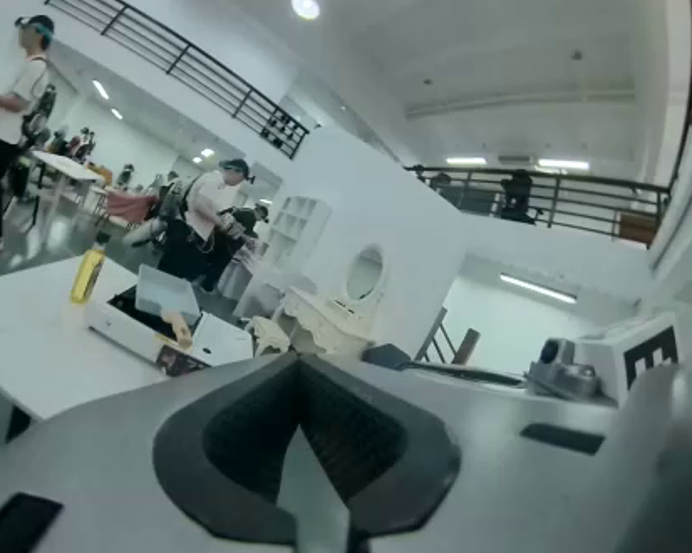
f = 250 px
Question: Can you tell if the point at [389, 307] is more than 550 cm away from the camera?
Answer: no

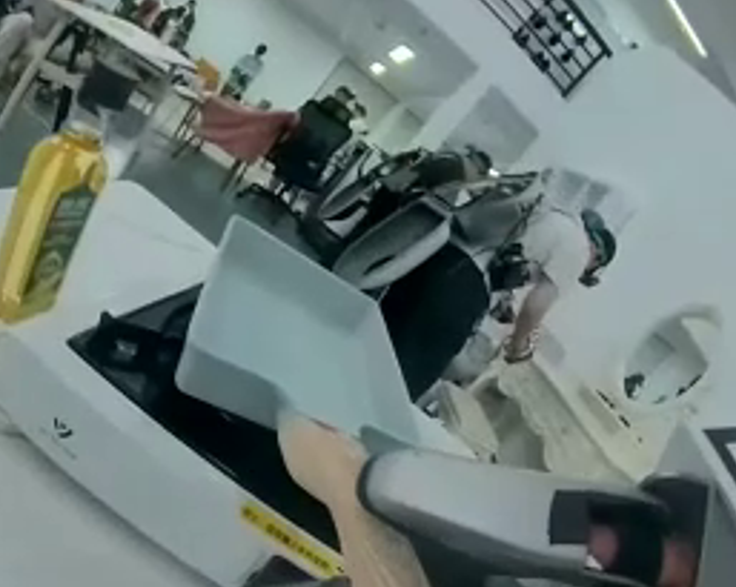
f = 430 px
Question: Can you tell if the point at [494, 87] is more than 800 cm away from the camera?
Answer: no

